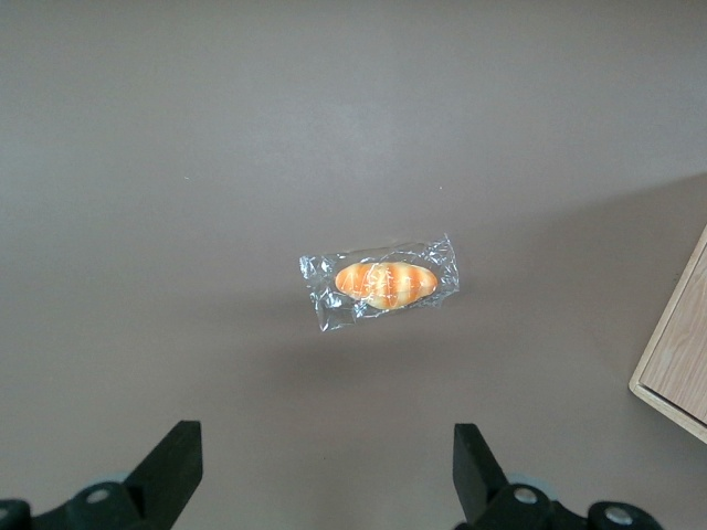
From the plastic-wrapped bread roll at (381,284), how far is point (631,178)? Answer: 360 mm
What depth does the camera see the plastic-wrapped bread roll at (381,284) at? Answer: 544 mm
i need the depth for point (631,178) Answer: 562 mm
